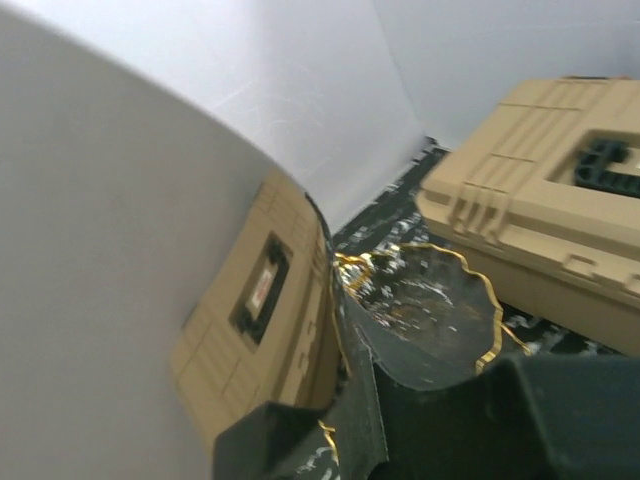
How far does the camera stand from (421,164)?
0.899 metres

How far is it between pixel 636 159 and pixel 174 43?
0.599 meters

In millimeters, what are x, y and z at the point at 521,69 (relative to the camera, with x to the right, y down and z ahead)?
(292, -249, 655)

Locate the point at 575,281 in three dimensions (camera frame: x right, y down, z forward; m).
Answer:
(0.231, 0.038, 0.410)

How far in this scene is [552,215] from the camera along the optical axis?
406 mm

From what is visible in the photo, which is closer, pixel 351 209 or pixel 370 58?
pixel 370 58

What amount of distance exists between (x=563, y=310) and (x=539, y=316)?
6.1 centimetres

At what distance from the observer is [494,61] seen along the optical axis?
0.682 metres

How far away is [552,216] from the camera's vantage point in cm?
40.6

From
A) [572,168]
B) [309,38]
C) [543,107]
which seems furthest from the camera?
[309,38]

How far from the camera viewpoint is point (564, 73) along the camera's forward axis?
0.608 m

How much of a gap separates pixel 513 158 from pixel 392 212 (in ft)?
1.212

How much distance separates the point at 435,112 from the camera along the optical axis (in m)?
0.874

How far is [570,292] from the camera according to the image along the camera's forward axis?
0.457 metres

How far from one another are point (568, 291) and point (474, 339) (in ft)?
0.672

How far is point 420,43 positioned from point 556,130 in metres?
0.383

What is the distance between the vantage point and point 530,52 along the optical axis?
0.626 m

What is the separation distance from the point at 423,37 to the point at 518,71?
178mm

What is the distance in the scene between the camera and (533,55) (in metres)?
0.626

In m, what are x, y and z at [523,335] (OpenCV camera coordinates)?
(0.255, 0.120, 0.564)

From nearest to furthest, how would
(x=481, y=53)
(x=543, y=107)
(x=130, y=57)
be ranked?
(x=543, y=107), (x=130, y=57), (x=481, y=53)

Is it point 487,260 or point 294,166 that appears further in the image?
point 294,166
